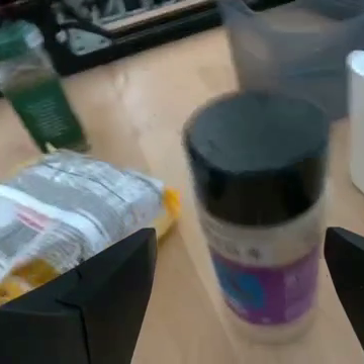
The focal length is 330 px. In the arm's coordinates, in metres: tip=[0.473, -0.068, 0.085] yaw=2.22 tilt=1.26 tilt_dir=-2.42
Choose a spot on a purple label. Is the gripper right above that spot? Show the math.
Purple label: at (269, 290)
Going straight down, the gripper lands at: (239, 240)
Offset right in the picture: about 0.007 m
Offset up in the picture: about -0.004 m
Picture right, in the arm's axes = (cos(yaw), sin(yaw)) = (cos(2.22), sin(2.22)) = (-0.605, 0.797)
Picture up, in the arm's axes = (-sin(yaw), cos(yaw)) = (-0.797, -0.605)
Move = offset right * picture right + offset up * picture up = 0.007 * (-0.605, 0.797) + (-0.004) * (-0.797, -0.605) = (-0.001, 0.008) m
New position = tip + move = (0.473, -0.068) + (-0.001, 0.008) = (0.472, -0.060) m
Length of the move = sqrt((-0.001)^2 + 0.008^2) = 0.008 m
Lined up (within 0.02 m)? 0.008 < 0.02, so yes
